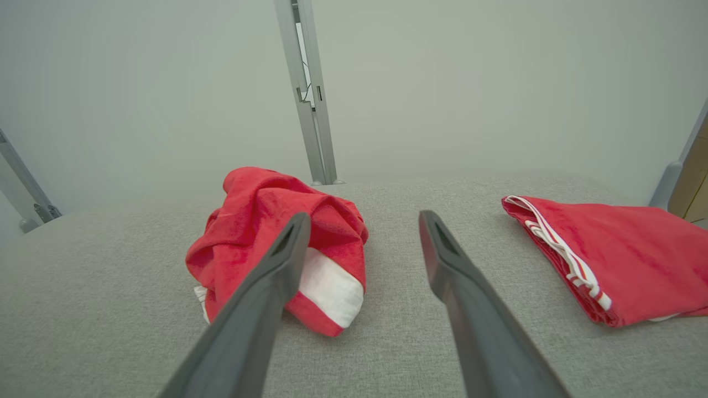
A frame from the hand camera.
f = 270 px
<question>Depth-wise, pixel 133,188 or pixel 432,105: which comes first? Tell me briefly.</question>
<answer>I'd say pixel 432,105.</answer>
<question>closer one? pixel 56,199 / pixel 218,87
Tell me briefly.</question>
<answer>Pixel 218,87 is closer.</answer>
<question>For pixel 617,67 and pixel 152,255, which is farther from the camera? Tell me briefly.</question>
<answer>Pixel 617,67 is deeper.</answer>
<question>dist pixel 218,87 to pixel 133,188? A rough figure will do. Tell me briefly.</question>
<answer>That's roughly 48 cm.</answer>
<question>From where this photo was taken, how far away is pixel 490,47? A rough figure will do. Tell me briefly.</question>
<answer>Maybe 61 cm.</answer>
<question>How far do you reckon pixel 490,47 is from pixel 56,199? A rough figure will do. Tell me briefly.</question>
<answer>144 cm or so.</answer>
